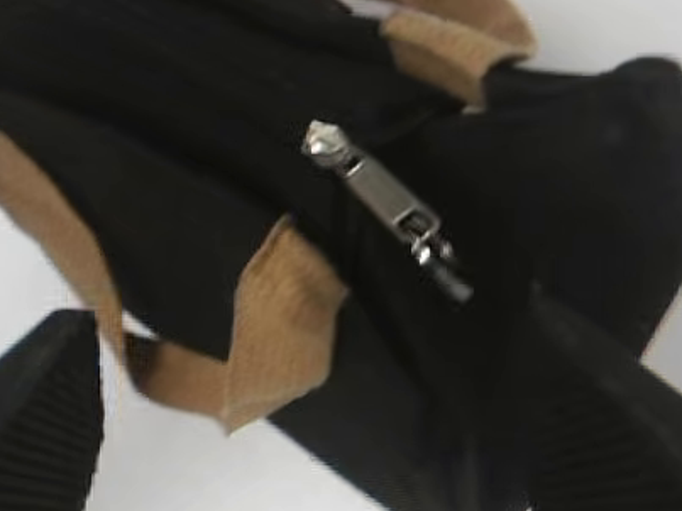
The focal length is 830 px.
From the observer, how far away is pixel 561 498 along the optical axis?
0.106m

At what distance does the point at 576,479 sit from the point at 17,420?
0.209 ft

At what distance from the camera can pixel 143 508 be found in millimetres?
378

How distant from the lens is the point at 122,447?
0.386 metres

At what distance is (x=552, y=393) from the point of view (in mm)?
106

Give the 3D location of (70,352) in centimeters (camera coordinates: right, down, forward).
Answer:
(-3.4, 1.2, 10.6)

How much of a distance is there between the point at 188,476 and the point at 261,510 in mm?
37

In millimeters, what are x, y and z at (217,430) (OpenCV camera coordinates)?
(-55, 77, 374)

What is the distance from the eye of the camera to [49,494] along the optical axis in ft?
0.332

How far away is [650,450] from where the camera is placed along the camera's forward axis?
84mm

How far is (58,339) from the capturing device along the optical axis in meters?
0.104

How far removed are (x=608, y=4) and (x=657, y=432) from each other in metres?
0.296

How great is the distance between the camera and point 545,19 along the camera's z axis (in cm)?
35.1

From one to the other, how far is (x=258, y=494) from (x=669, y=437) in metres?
0.298

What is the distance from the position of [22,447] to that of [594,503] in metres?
0.064

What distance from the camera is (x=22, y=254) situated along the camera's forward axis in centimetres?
41.5

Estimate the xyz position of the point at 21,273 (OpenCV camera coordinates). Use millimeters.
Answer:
(-160, 9, 413)
